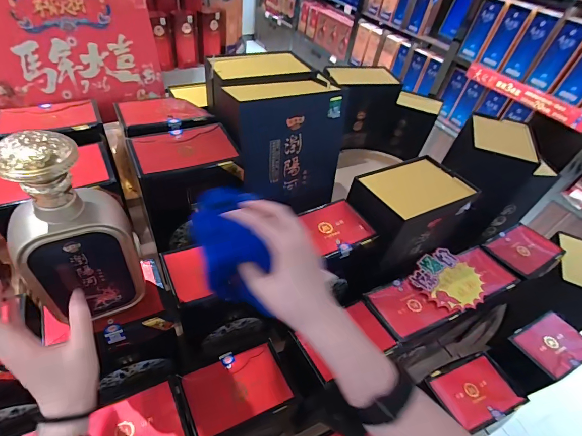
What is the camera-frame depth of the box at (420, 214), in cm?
60.1
